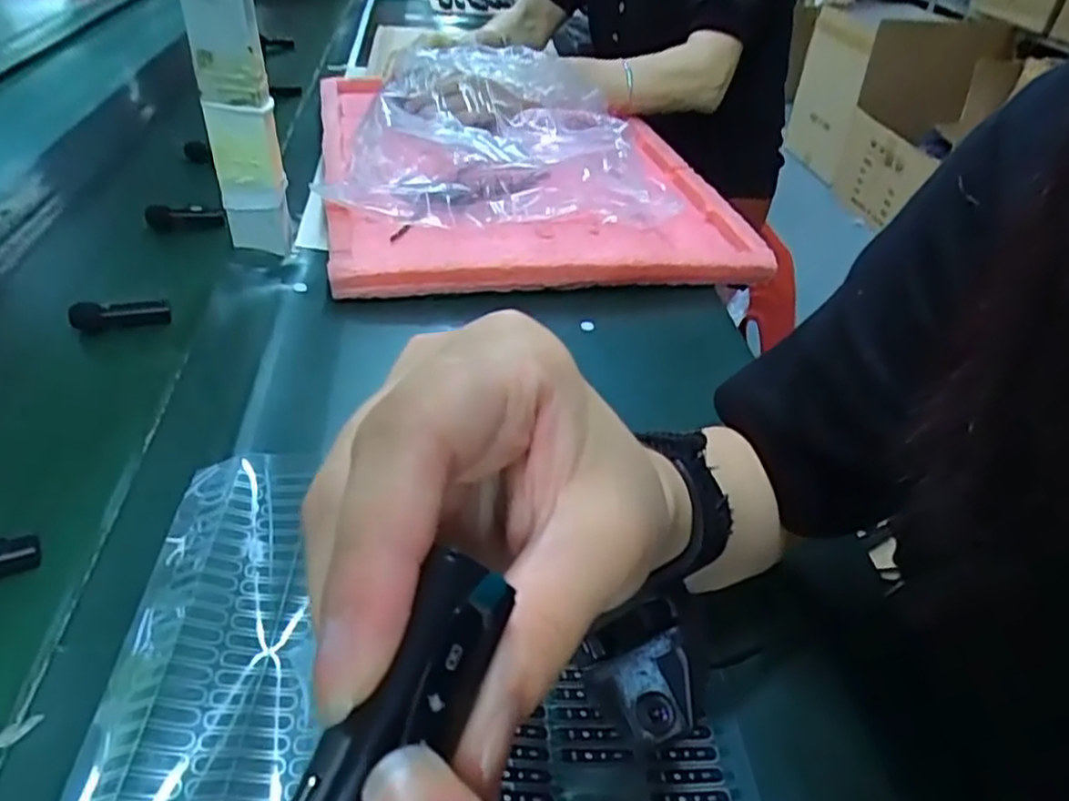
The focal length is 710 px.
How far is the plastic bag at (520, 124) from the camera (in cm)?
69.3
